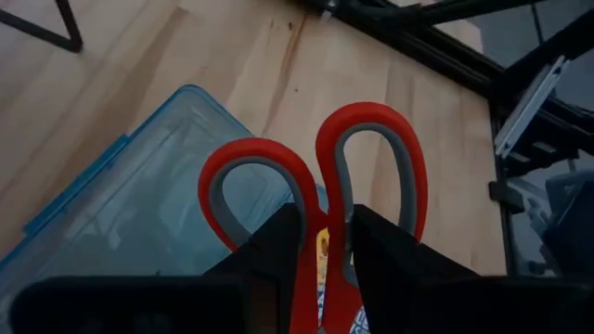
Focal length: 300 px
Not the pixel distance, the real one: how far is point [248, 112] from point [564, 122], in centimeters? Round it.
Somewhere around 57 cm.
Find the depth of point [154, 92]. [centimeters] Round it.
Looks like 29 cm.
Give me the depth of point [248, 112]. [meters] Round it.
It's 0.32 m away.
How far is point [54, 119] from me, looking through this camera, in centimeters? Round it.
Depth: 25 cm.
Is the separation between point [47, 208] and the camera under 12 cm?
no
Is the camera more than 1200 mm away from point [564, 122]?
no
